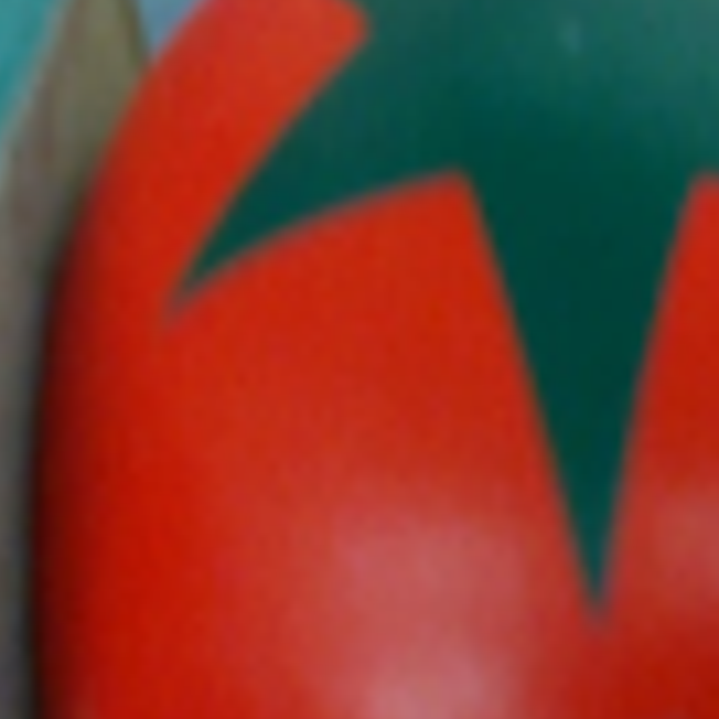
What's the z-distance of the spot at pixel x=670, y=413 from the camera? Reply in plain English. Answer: 5.0 cm.
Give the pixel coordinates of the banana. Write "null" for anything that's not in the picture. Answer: null
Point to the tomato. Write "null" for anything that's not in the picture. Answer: x=584, y=434
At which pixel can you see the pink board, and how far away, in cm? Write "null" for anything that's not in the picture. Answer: null
